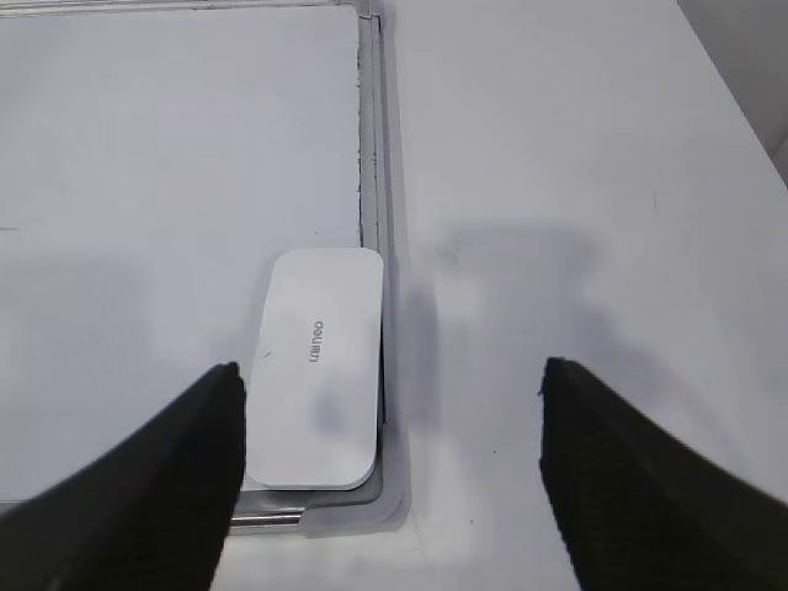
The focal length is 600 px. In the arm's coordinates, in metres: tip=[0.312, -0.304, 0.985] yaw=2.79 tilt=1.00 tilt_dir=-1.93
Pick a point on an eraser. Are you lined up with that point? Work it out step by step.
Eraser: at (315, 385)
Going straight down, the gripper lands at: (383, 548)
Error right in the picture ≈ -0.031 m
Error up in the picture ≈ 0.063 m
Picture right, in the arm's axes = (cos(yaw), sin(yaw)) = (cos(2.79), sin(2.79)) = (-0.939, 0.344)
Picture up, in the arm's axes = (-sin(yaw), cos(yaw)) = (-0.344, -0.939)
Move = error right × picture right + error up × picture up = -0.031 × (-0.939, 0.344) + 0.063 × (-0.344, -0.939) = (0.007, -0.070) m
New position = tip + move = (0.312, -0.304) + (0.007, -0.070) = (0.319, -0.374) m
Length of the move = √(0.007² + (-0.070)²) = 0.070 m
Lined up (within 0.02 m)? 0.070 ≥ 0.02, so no
